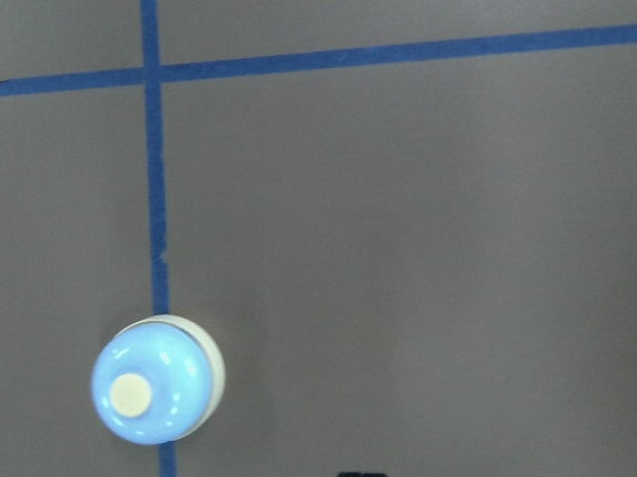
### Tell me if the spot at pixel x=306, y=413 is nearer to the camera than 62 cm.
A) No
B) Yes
B

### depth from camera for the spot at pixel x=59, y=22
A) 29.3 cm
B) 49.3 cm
A

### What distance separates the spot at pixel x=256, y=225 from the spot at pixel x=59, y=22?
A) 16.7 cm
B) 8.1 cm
A

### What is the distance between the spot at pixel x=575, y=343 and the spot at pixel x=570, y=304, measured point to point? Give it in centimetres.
2.0 cm.

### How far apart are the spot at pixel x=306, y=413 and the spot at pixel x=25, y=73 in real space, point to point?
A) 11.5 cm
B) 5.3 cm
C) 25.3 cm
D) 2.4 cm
C

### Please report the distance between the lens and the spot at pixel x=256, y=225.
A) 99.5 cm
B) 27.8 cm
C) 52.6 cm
B

